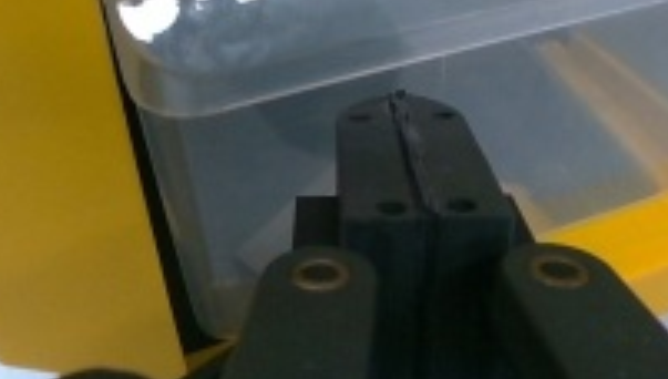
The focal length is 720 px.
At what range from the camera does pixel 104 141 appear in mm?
74

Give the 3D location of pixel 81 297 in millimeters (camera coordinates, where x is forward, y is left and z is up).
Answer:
(90, 31, -13)

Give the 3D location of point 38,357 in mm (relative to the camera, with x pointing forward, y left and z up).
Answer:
(95, 38, -21)

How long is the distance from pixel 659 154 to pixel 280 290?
10.8cm

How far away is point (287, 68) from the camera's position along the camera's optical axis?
81mm

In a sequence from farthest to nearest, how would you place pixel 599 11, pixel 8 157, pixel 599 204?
pixel 599 204
pixel 599 11
pixel 8 157

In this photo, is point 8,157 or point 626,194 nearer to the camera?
point 8,157

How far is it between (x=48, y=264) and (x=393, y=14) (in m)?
0.049

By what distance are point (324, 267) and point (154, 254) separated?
27mm

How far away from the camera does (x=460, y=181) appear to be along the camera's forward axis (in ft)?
0.266

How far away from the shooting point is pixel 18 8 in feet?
0.201

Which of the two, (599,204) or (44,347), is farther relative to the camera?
(599,204)

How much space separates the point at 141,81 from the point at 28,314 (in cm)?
3.4

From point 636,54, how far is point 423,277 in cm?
7.0

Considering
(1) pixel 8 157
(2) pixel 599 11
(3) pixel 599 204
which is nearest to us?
(1) pixel 8 157

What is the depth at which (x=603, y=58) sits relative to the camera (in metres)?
0.122

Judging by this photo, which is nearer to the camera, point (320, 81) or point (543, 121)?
point (320, 81)

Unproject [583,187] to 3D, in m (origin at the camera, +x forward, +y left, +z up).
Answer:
(0.145, -0.050, 0.001)

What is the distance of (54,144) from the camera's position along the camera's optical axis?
72 millimetres

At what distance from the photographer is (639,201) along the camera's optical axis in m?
0.158

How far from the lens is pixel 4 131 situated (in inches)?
2.72

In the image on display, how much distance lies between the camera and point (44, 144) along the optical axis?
0.072 metres

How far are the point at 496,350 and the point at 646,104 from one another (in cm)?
7.7
